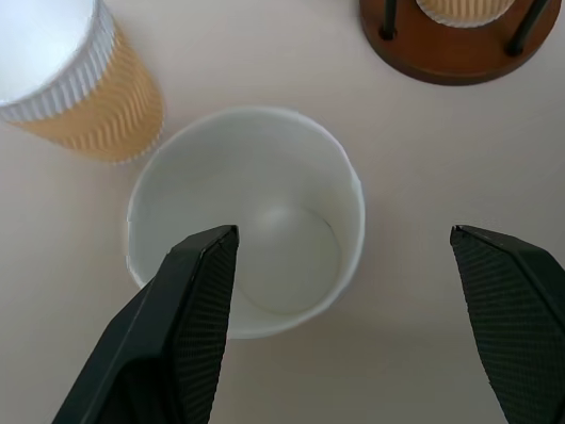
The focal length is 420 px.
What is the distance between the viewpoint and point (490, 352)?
0.083 m

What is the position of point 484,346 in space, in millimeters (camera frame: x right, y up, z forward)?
(42, -28, 86)

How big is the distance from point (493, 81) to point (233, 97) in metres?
0.149

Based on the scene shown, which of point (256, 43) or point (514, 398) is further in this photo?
point (256, 43)

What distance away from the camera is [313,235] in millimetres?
212

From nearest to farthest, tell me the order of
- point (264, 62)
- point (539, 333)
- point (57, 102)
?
point (539, 333) < point (57, 102) < point (264, 62)

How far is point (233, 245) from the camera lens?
9.8 cm

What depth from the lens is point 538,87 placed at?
22.6cm

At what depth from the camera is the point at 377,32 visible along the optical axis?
0.236 metres

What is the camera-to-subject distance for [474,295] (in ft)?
0.300

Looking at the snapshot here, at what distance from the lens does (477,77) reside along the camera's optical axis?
0.733ft

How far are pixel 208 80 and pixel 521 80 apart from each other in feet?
0.597

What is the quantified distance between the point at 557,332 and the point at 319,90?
201 mm

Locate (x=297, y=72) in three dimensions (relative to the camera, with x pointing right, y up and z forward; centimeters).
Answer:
(0.9, 8.1, 24.4)

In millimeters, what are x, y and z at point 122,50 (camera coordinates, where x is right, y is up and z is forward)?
(-73, 74, 192)

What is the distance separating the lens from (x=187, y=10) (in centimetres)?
26.9

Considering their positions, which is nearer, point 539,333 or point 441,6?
point 539,333

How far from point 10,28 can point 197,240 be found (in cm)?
16.7

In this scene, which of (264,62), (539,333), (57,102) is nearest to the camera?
(539,333)

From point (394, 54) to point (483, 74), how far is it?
4.9cm

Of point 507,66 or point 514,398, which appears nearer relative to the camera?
point 514,398

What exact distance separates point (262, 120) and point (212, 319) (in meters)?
0.090

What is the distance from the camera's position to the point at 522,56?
0.221 m
